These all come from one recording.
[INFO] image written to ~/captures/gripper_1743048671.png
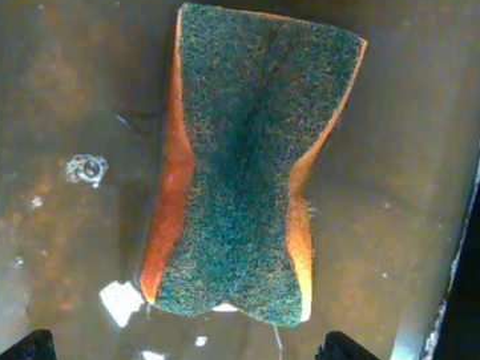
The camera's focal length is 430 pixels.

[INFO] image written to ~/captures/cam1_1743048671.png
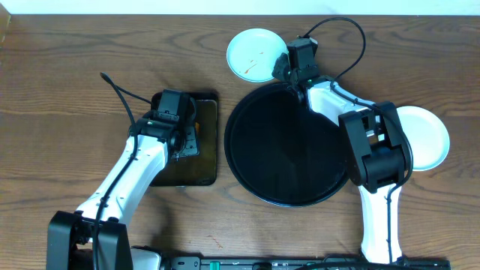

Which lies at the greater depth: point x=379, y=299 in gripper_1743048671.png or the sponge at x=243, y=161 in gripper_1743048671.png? point x=379, y=299 in gripper_1743048671.png
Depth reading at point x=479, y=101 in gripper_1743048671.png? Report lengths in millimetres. 154
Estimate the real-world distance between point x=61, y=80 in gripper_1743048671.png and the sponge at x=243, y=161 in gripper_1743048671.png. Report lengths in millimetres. 71
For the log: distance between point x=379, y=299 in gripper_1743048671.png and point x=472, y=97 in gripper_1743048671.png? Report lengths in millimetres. 75
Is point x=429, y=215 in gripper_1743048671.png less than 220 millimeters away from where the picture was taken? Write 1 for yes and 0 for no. 1
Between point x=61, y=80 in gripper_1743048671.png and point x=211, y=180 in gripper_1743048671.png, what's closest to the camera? point x=211, y=180 in gripper_1743048671.png
